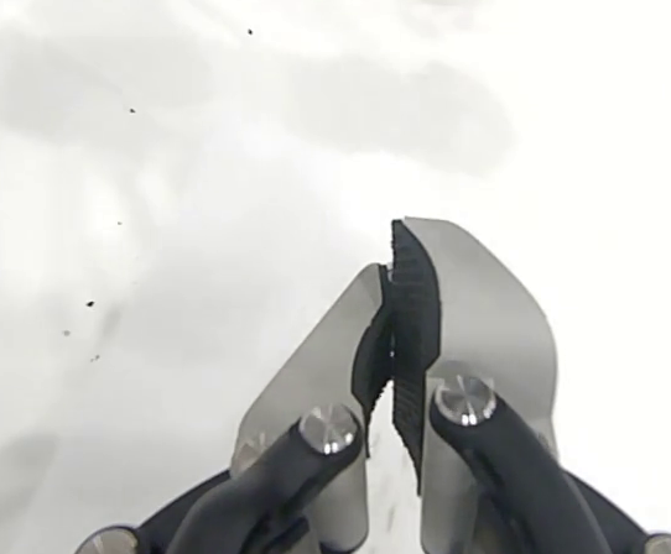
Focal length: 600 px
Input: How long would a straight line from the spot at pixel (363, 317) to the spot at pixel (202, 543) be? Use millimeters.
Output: Roughly 52 mm.
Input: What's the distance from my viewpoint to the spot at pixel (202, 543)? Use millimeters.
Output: About 71 mm.
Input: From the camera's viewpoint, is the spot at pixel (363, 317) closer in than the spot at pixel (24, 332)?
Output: Yes
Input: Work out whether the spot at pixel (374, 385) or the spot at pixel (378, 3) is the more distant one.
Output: The spot at pixel (378, 3).
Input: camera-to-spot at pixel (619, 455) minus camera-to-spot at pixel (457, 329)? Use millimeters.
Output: Approximately 129 mm.
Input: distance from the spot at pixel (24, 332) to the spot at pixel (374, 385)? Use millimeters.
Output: roughly 138 mm
